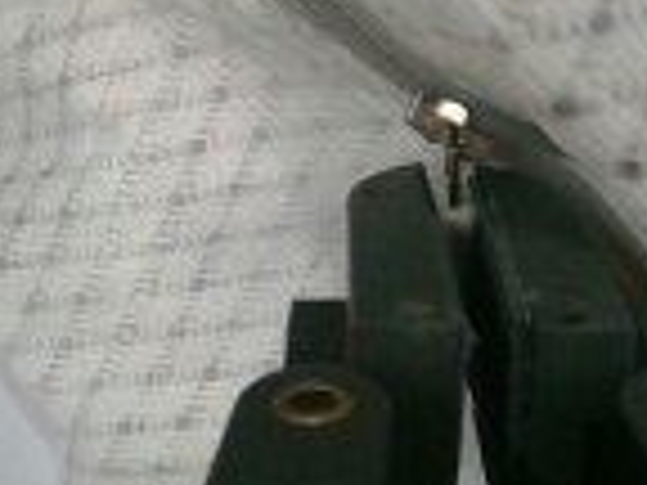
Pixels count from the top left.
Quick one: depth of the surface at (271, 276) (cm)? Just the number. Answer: 13.7
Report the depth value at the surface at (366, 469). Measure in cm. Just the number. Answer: 6.3
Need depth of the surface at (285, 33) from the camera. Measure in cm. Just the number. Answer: 13.5
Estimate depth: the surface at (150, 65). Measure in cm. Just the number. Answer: 14.3
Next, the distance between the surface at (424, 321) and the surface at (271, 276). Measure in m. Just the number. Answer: 0.062
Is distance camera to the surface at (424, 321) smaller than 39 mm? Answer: No.
